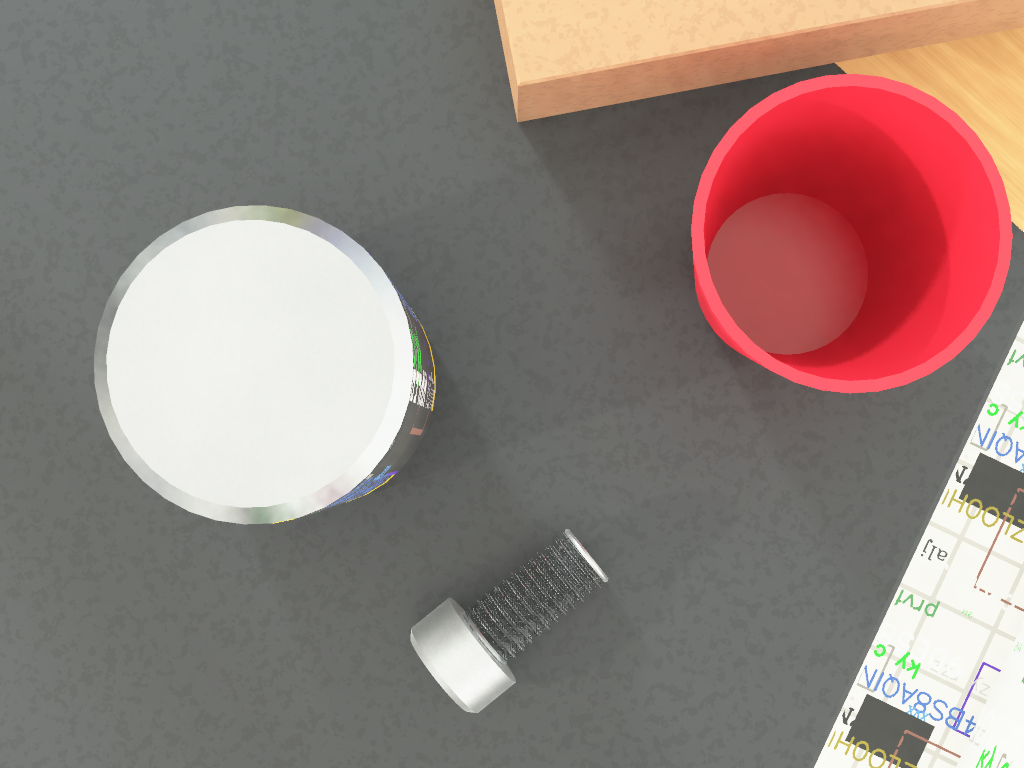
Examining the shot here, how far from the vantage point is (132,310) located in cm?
34.4

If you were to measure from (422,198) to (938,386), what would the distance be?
16.6 cm

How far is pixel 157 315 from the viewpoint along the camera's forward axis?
1.127 feet

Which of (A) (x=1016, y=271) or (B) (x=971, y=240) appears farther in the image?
(A) (x=1016, y=271)

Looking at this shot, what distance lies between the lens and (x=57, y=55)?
45.7 centimetres

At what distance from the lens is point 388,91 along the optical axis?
0.457 m

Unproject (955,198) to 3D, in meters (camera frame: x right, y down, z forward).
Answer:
(0.114, -0.048, 0.385)

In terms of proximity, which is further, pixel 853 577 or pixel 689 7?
pixel 853 577

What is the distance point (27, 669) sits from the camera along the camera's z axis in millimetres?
449

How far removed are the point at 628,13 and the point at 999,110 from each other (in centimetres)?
12.7

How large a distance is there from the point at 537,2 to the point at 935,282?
0.431 feet

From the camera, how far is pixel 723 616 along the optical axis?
45.0 centimetres

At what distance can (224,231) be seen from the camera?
0.344 m

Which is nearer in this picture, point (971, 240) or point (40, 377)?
point (971, 240)

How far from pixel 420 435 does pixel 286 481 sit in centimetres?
9.4

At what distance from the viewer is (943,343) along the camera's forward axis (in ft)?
1.208

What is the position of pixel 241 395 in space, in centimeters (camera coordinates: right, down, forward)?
(-6.2, 0.3, 34.3)
